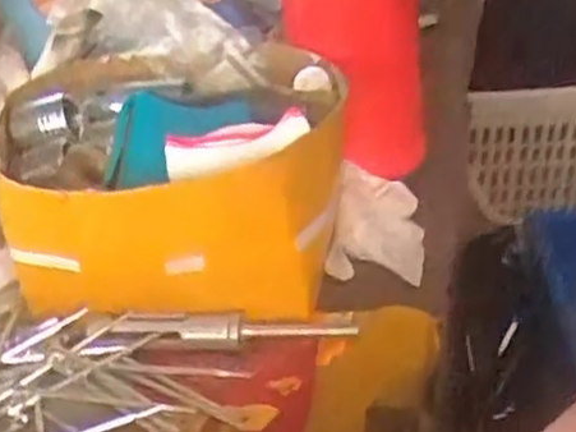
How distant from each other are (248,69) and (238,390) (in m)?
0.20

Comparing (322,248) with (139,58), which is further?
(139,58)

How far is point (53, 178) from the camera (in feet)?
1.55

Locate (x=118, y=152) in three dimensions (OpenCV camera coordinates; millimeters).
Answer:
(-92, -34, 490)

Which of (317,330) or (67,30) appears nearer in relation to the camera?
(317,330)

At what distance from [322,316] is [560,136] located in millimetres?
979

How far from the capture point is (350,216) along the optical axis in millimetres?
493

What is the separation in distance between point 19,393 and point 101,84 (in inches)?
7.35

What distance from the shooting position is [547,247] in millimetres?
943

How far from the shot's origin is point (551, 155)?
52.72 inches

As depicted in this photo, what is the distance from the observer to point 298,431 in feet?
1.31

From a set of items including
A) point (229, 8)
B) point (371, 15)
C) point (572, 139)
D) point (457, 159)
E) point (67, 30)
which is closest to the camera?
point (67, 30)

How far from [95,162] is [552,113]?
1.01 metres

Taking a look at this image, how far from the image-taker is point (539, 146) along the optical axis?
1.33 meters

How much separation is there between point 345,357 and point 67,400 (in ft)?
0.44

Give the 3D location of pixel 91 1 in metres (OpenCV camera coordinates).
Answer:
(-0.117, -0.127, 0.537)

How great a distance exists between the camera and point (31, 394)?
1.416ft

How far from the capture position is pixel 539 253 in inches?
37.12

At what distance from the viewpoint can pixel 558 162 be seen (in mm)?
1339

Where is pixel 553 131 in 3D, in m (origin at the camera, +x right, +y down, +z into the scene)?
(0.402, -0.128, 1.336)

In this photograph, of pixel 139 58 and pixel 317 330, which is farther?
pixel 139 58

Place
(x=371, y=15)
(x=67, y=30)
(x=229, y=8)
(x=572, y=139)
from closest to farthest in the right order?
(x=67, y=30)
(x=371, y=15)
(x=229, y=8)
(x=572, y=139)

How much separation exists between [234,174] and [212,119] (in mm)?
73
